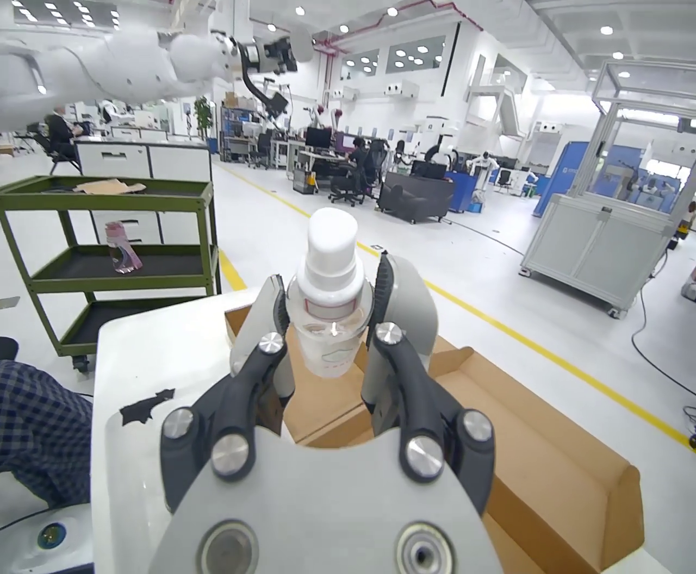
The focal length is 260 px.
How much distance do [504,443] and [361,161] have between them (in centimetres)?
445.6

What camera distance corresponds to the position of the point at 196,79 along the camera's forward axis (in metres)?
0.489

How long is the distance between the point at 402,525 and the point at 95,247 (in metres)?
1.606

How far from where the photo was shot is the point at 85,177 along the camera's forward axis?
3.413ft

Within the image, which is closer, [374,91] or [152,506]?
[152,506]

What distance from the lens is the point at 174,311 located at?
2.097ft

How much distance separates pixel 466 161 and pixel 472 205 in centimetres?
90.1

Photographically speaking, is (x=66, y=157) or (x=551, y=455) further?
(x=66, y=157)

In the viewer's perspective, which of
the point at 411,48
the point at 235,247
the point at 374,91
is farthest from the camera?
the point at 374,91

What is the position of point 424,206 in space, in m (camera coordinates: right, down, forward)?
(1.169, -0.955, 3.469)

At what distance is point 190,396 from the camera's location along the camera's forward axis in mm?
364

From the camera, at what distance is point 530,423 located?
17.85 inches

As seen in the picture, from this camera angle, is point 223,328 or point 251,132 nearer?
point 223,328

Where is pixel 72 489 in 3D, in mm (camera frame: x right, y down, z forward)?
(-573, 460, 496)

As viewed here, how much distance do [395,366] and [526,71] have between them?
710.8 centimetres

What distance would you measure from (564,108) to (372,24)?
4.384 metres

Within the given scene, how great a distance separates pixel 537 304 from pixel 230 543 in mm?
2504

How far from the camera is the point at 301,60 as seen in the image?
51.7 cm

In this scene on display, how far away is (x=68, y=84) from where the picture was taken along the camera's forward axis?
0.382m

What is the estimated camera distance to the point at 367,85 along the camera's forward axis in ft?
19.689

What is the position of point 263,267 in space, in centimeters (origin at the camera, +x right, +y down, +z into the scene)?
(-60.2, -7.9, 209.5)

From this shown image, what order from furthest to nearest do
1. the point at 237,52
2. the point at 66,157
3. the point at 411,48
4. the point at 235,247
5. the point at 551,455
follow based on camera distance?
the point at 411,48
the point at 66,157
the point at 235,247
the point at 237,52
the point at 551,455

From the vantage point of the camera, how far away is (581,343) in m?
1.578
